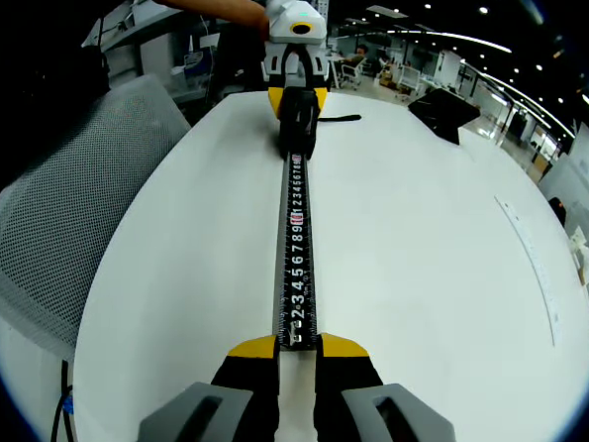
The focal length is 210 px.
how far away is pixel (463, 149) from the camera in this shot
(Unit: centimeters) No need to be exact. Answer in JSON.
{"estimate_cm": 38}
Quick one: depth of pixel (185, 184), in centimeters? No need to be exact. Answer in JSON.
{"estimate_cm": 22}
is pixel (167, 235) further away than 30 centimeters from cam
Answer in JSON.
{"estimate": false}
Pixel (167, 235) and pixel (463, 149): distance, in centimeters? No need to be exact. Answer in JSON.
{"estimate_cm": 61}
